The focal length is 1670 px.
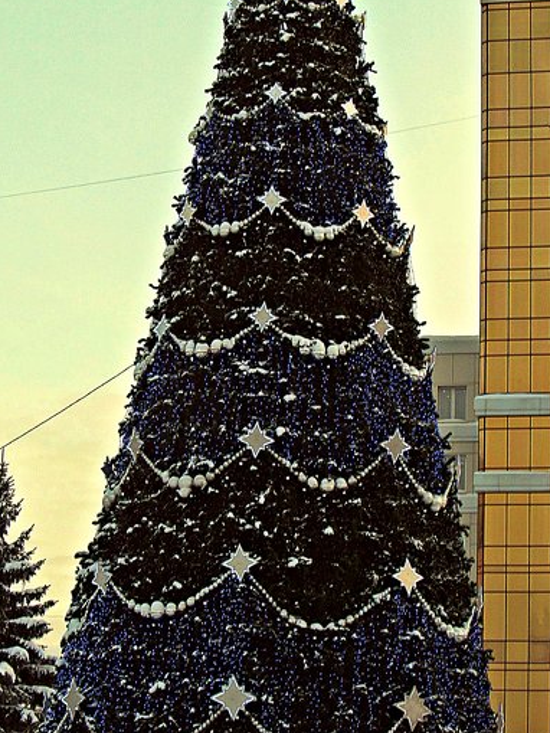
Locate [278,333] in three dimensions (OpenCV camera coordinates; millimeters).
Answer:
(42, -385, 19419)

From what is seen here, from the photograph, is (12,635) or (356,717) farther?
(12,635)

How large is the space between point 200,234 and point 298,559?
434 cm

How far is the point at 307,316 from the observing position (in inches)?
772

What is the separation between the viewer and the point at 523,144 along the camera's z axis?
59401mm

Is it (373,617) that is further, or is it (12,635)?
(12,635)

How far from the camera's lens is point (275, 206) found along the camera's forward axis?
789 inches

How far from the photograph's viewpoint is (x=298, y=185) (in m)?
20.2

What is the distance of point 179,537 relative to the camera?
1903cm

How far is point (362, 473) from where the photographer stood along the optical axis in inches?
751

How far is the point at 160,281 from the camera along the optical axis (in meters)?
20.6

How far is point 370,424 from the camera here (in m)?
19.4

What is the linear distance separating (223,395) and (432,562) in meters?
3.09

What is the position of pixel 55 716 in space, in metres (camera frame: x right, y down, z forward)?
(-2.54, 4.04, 19.33)

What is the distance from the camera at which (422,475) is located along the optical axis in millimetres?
19803

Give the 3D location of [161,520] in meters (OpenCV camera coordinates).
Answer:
(-1.30, 1.77, 19.23)

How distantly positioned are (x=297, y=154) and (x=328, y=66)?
135 centimetres

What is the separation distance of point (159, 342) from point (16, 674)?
22256 millimetres

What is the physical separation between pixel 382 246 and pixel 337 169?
3.63 feet

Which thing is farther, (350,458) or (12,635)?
(12,635)

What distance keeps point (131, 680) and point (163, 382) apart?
3560mm
